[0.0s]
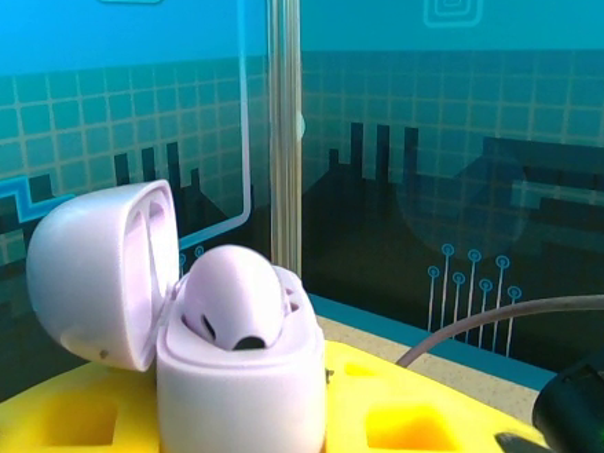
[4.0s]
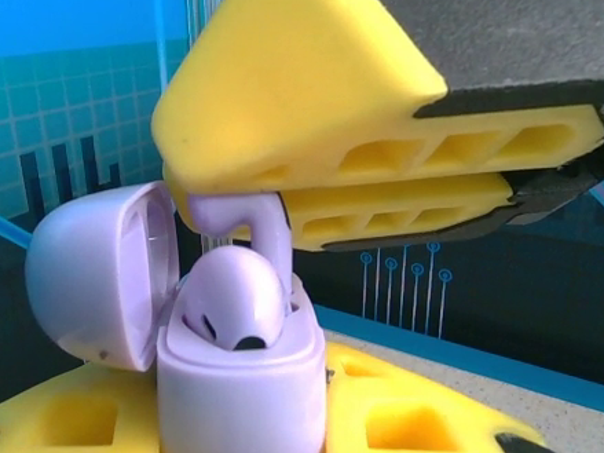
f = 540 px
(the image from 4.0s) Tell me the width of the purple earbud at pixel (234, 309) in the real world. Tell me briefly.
About 13 millimetres.

